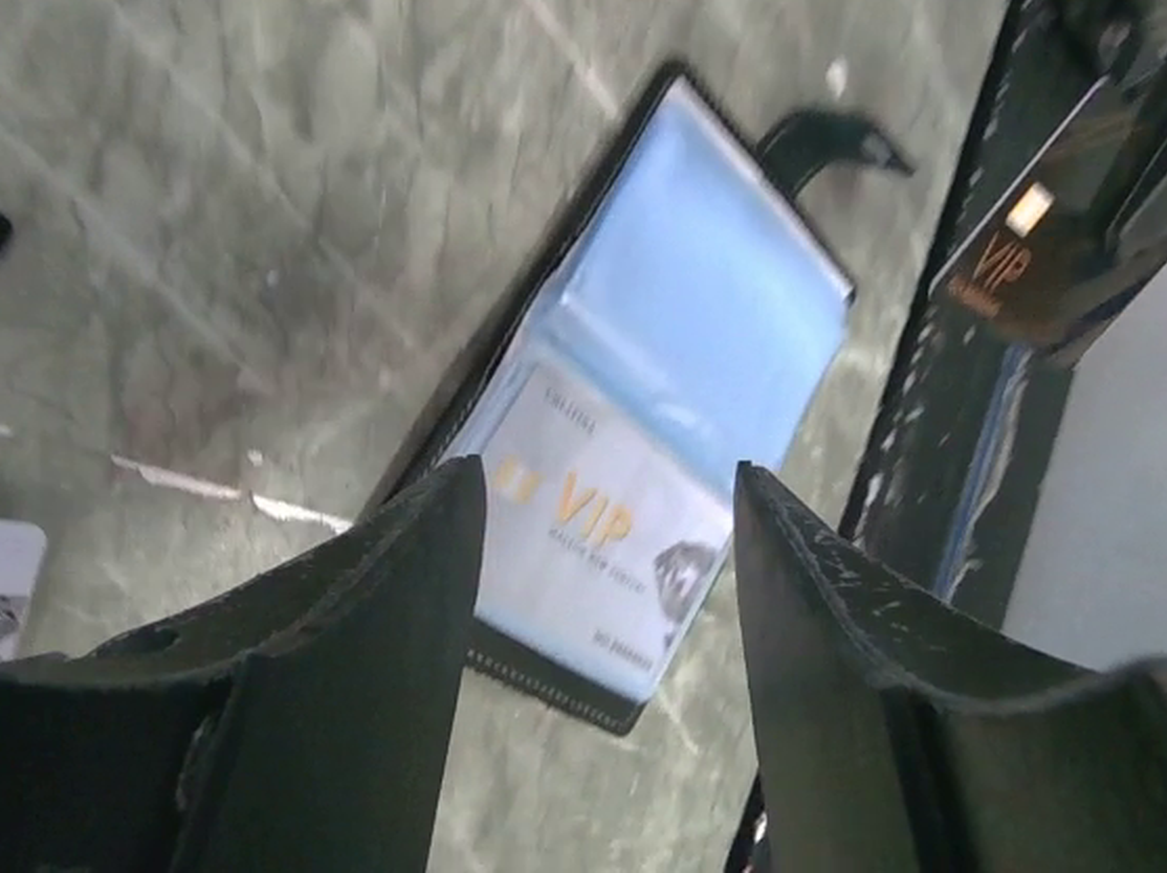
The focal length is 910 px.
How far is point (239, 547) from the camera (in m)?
0.18
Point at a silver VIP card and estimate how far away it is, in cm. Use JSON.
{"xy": [606, 526], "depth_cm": 23.3}
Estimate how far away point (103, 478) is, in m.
0.17
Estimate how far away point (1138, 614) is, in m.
0.49
